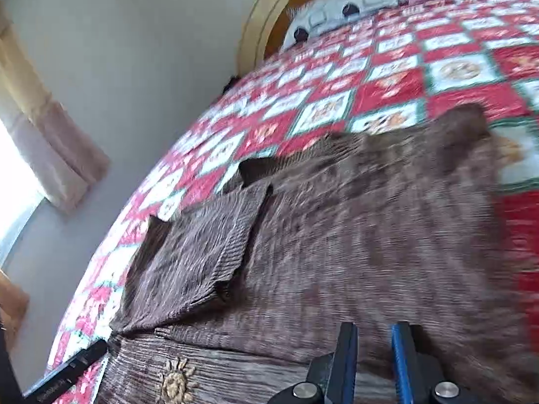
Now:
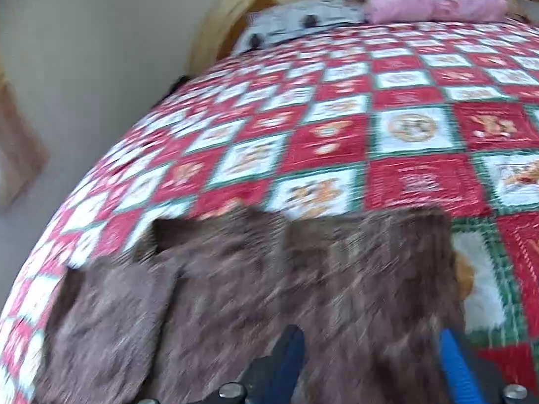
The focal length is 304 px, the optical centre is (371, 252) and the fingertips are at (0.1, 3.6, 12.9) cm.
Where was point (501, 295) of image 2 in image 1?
out of view
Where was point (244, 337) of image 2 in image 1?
[316, 219]
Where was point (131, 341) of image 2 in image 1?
[223, 246]
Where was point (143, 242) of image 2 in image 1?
[232, 179]
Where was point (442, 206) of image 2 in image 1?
[491, 114]
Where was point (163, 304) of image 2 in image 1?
[253, 212]
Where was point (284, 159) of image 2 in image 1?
[354, 106]
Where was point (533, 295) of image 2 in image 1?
out of view
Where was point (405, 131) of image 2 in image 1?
[455, 73]
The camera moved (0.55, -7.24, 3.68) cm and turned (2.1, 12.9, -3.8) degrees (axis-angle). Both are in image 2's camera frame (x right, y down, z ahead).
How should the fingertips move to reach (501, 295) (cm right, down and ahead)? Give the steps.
Same point in image 1: out of view, so can't triangulate
Depth ~ 15.6 cm
Right of the camera ~ 7.2 cm
Down from the camera ~ 2.4 cm
From the fingertips = (right, down, depth) - fingertips = (7.2, 2.4, 15.6) - (0.1, 3.6, 12.9) = (7.1, -1.2, 2.7) cm
Between the fingers? no
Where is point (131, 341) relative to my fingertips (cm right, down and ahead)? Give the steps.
Same point in image 1: (223, 246)
Lens distortion: too large to triangulate
Depth ~ 16.5 cm
Right of the camera ~ -17.7 cm
Down from the camera ~ 6.6 cm
From the fingertips = (right, down, depth) - fingertips = (-17.7, 6.6, 16.5) - (0.1, 3.6, 12.9) = (-17.8, 3.0, 3.6) cm
Between the fingers? no
